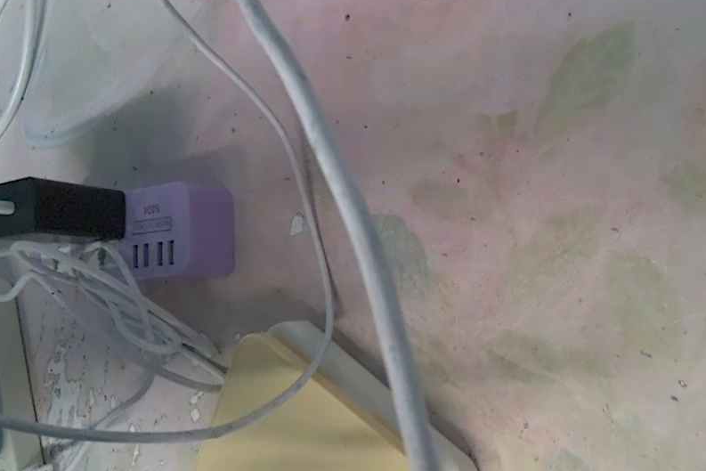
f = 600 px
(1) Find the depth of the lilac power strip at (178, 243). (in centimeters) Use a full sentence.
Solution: Along the camera's viewing axis, the lilac power strip at (178, 243) is 33.5 centimeters out.
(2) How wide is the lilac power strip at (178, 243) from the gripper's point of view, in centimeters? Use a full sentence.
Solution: Edge to edge, the lilac power strip at (178, 243) spans 6.3 centimeters.
